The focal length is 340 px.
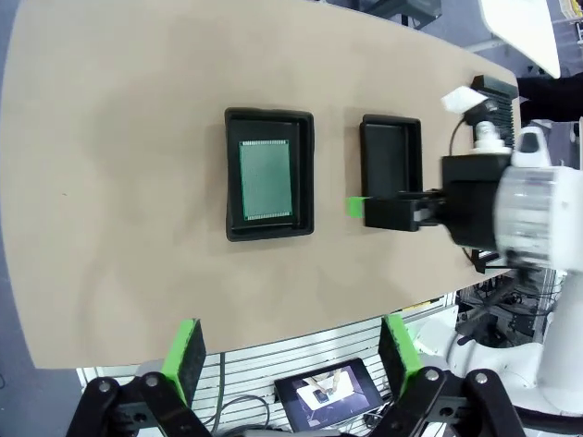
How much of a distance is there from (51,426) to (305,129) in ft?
6.049

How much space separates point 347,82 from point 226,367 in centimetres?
63.1

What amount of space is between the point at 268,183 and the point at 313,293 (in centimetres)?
20.8

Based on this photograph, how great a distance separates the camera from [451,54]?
0.641 meters

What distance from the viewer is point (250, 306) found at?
52.7 centimetres

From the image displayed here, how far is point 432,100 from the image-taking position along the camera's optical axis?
62.8cm

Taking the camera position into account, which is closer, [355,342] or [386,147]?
[386,147]

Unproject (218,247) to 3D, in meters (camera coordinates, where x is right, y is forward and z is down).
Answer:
(-0.110, 0.493, 0.043)

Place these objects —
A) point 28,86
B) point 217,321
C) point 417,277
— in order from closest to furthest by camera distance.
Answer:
point 28,86 < point 217,321 < point 417,277

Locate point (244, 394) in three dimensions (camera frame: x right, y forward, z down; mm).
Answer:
(-110, 703, 413)

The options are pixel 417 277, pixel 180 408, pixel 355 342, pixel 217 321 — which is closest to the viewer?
pixel 180 408

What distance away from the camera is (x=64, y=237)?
1.296ft

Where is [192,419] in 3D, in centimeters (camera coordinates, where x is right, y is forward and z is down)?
(-2.8, 8.0, 5.7)

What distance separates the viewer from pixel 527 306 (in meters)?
2.141

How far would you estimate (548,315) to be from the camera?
1.316m

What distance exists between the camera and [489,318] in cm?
226.0

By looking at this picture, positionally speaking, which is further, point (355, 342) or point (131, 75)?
point (355, 342)

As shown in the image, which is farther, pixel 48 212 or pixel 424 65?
pixel 424 65

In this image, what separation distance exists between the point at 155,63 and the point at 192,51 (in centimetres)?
5.9

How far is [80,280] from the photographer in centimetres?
41.0

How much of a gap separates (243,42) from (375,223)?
351 mm

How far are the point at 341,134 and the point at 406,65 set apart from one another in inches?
8.74

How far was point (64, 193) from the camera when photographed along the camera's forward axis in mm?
388
